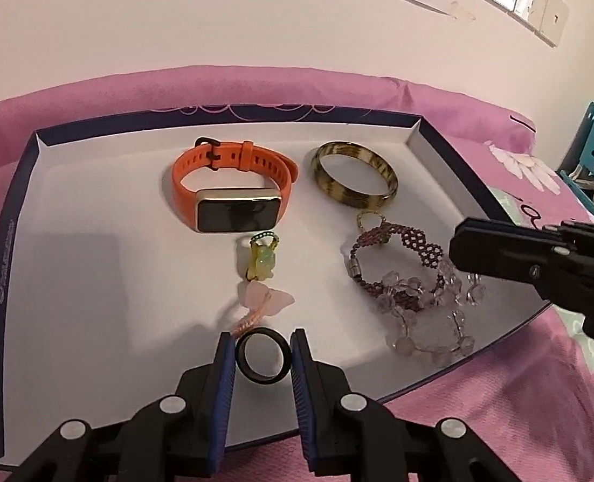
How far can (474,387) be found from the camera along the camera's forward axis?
14.5 cm

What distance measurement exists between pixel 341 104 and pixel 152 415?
0.294 meters

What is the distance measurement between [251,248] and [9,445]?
136mm

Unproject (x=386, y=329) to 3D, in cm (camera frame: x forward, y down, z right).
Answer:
(15.6, 4.3, 4.5)

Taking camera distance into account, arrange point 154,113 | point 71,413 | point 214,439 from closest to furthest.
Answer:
point 214,439 < point 71,413 < point 154,113

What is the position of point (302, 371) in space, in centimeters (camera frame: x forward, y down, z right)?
(9.3, 3.9, 0.2)

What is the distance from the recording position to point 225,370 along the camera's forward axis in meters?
0.093

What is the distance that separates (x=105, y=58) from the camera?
0.199m

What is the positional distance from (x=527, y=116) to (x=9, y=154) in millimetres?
714

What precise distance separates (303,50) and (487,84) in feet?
0.946

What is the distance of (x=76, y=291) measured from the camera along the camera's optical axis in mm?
127

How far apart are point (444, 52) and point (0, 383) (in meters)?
0.459

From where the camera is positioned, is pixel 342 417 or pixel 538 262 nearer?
pixel 342 417

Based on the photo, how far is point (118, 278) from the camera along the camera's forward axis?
0.137 m

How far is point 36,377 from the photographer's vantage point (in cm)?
9.7

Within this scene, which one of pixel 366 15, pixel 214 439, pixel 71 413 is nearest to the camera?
pixel 214 439

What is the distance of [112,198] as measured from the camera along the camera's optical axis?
0.165 m

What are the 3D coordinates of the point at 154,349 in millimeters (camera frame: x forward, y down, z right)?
(123, 45, -58)

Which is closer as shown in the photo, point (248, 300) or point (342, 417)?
point (342, 417)

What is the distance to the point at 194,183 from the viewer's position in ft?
0.613

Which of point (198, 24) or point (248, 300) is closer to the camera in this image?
point (248, 300)

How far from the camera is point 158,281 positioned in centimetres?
14.2

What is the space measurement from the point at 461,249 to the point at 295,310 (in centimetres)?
7.9
